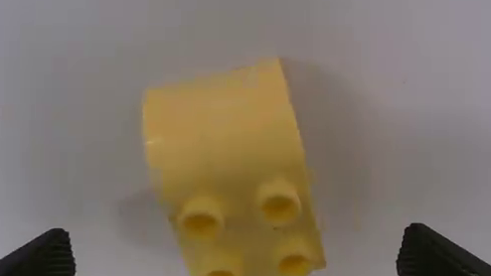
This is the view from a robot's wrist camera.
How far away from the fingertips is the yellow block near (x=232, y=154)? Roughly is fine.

0.03 m.

